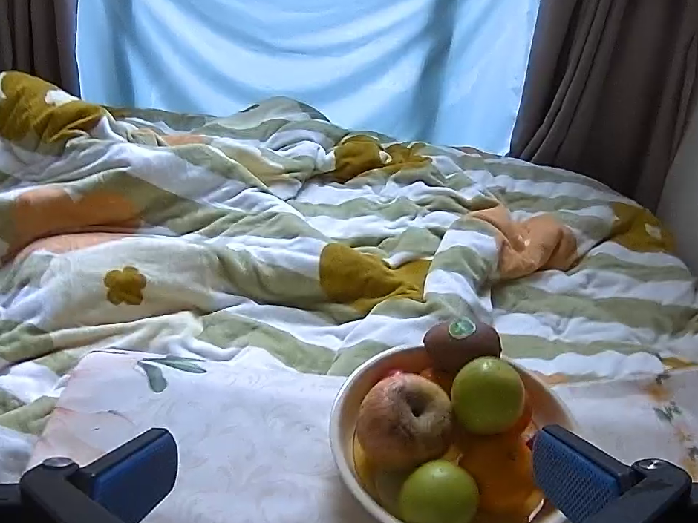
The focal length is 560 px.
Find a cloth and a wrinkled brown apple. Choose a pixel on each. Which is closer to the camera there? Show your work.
Cloth: pixel (607, 98), depth ≈ 129.9 cm
Wrinkled brown apple: pixel (405, 416), depth ≈ 35.9 cm
Compare the depths: 35.9 < 129.9
Closer: wrinkled brown apple
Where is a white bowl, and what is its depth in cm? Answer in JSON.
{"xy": [409, 359], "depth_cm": 45.4}
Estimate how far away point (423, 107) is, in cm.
150.8
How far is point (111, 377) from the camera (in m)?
0.433
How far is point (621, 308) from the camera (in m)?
0.886
